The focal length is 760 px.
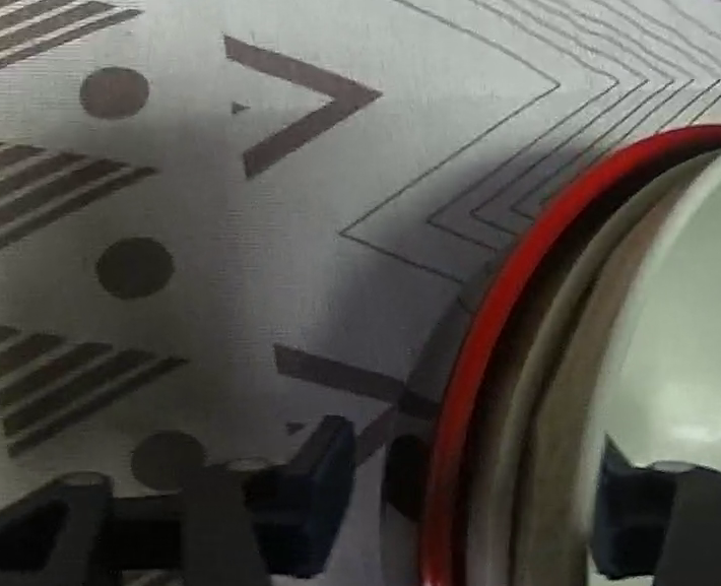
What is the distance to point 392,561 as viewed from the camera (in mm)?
184

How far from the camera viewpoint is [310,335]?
186mm

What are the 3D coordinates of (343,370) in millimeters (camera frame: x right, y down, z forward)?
(-4, 19, 188)

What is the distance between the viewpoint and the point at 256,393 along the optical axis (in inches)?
7.08

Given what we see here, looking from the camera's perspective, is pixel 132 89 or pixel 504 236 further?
pixel 504 236

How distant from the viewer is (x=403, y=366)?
0.632 ft

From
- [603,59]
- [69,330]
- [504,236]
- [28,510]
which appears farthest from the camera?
[603,59]

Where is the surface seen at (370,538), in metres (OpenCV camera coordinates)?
(0.001, 0.062, 0.184)

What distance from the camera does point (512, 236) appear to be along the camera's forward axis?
208 mm

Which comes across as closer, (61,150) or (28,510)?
(28,510)

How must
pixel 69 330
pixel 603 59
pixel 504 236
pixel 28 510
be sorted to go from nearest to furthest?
pixel 28 510, pixel 69 330, pixel 504 236, pixel 603 59

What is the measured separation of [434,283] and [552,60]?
8.4cm

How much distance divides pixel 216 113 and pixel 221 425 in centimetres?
7.7

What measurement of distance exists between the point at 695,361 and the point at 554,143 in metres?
0.078

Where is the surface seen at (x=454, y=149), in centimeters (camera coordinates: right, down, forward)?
(2.6, -4.0, 20.7)

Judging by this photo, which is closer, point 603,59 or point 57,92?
point 57,92

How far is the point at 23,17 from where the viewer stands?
0.173m

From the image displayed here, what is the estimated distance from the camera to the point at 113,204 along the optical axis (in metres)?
0.174

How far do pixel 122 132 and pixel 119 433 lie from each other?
0.072 m

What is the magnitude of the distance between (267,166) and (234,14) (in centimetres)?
4.4

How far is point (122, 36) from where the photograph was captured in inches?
7.12

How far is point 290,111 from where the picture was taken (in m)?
0.193
